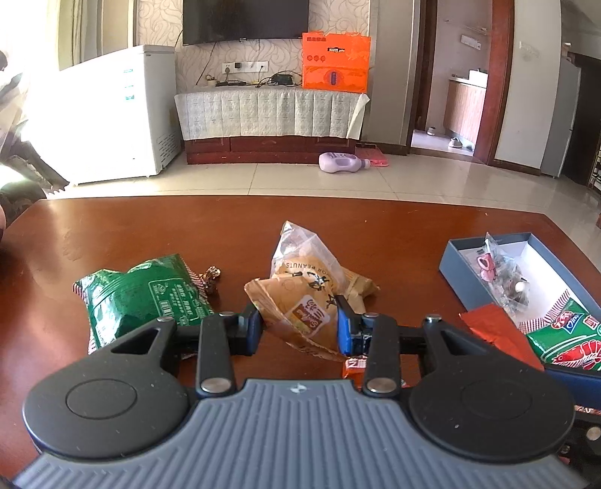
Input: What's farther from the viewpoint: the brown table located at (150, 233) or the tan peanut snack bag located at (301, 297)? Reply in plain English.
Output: The brown table lies farther out.
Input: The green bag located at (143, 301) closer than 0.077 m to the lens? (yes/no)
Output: No
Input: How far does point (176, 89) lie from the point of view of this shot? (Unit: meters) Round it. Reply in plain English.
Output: Maybe 1.9 m.
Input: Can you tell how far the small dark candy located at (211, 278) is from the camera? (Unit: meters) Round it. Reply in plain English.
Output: It's about 0.3 m away.
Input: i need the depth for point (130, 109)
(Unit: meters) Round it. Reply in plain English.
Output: That's 1.4 m.
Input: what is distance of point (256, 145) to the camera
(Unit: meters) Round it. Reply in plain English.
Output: Roughly 1.8 m from the viewpoint.
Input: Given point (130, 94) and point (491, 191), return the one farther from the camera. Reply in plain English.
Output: My answer is point (491, 191).
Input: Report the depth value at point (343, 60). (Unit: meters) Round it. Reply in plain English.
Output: 1.5 m, roughly.
